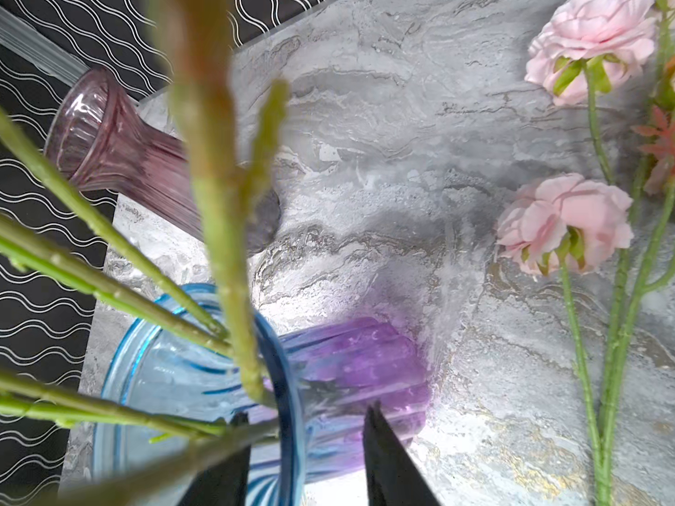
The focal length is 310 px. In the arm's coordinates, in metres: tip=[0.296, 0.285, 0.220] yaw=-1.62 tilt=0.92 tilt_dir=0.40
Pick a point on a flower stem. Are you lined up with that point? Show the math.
Flower stem: at (610, 406)
Going straight down, the gripper lands at: (311, 431)
Gap right in the image ~ 0.112 m
Gap up in the image ~ -0.003 m
Image right, in the arm's axes = (cos(yaw), sin(yaw)) = (cos(-1.62), sin(-1.62)) = (-0.049, -0.999)
Image up, in the arm's axes = (-sin(yaw), cos(yaw)) = (0.999, -0.049)
Move = gap right * image right + gap up * image up = 0.112 * (-0.049, -0.999) + (-0.003) * (0.999, -0.049) = (-0.008, -0.112) m
New position = tip + move = (0.296, 0.285) + (-0.008, -0.112) = (0.288, 0.173) m
Length of the move = sqrt((-0.008)**2 + (-0.112)**2) = 0.112 m
Lined up (within 0.02 m)? 0.112 >= 0.02, so no
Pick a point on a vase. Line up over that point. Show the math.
Vase: at (104, 148)
Going straight down, the gripper lands at: (311, 431)
Gap right in the image ~ -0.172 m
Gap up in the image ~ 0.158 m
Image right, in the arm's axes = (cos(yaw), sin(yaw)) = (cos(-1.62), sin(-1.62)) = (-0.049, -0.999)
Image up, in the arm's axes = (-sin(yaw), cos(yaw)) = (0.999, -0.049)
Move = gap right * image right + gap up * image up = -0.172 * (-0.049, -0.999) + 0.158 * (0.999, -0.049) = (0.166, 0.164) m
New position = tip + move = (0.296, 0.285) + (0.166, 0.164) = (0.462, 0.449) m
Length of the move = sqrt(0.166**2 + 0.164**2) = 0.233 m
Lined up already (within 0.02 m)? 0.233 >= 0.02, so no
